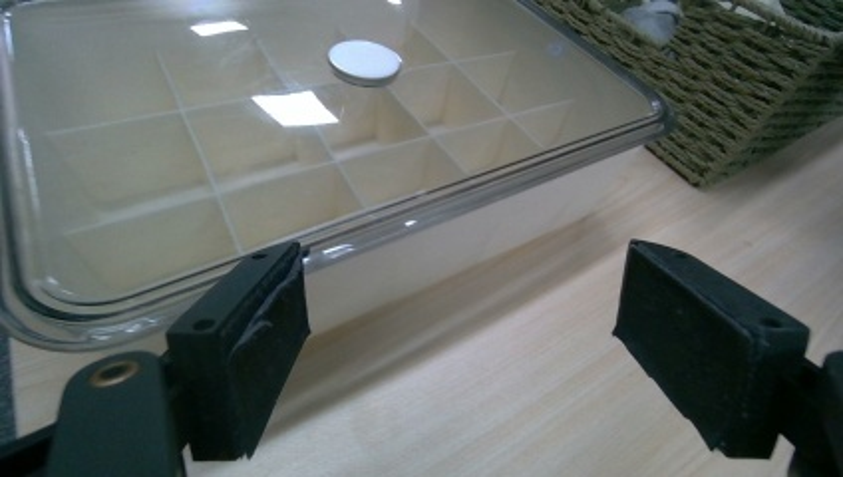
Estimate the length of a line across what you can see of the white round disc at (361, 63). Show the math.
Physical size ≈ 3.4 cm
Opposite edges: (331, 63), (400, 63)
Size in the image = 400 - 331 = 69 px
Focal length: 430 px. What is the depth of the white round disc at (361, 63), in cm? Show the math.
Depth = focal length · physical size / size in the image = 430 · 3.4 / 69 = 21.2 cm
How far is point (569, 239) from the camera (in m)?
0.274
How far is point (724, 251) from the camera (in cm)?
29.3
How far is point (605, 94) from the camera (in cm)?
26.4
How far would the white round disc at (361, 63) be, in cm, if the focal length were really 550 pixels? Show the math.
Depth = focal length · physical size / size in the image = 550 · 3.4 / 69 = 27.1 cm
